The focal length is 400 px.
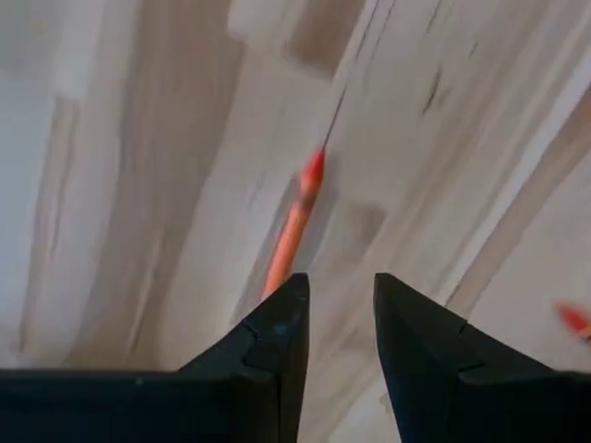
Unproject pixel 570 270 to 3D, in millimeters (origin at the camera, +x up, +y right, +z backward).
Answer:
(-21, 122, -170)

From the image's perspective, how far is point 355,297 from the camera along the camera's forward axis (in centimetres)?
18.5

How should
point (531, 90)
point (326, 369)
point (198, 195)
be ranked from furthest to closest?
point (326, 369)
point (198, 195)
point (531, 90)

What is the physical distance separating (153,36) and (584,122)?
16.6cm

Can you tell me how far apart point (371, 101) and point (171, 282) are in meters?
0.121

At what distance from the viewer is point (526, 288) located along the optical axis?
175 millimetres

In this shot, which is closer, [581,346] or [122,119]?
[122,119]

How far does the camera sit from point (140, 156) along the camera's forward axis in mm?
168

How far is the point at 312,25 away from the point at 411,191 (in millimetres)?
75

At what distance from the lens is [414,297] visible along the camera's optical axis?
0.285ft

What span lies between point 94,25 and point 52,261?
10.9 cm

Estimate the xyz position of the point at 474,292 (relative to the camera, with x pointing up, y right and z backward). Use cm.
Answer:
(-3.2, 8.2, -17.8)

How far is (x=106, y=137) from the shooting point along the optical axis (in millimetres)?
167

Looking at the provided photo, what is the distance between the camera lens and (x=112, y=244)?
0.185 meters

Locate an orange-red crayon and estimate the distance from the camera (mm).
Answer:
(291,228), 174 mm

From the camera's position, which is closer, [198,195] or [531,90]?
[531,90]

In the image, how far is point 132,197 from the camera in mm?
176

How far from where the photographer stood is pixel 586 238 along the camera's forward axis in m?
0.164
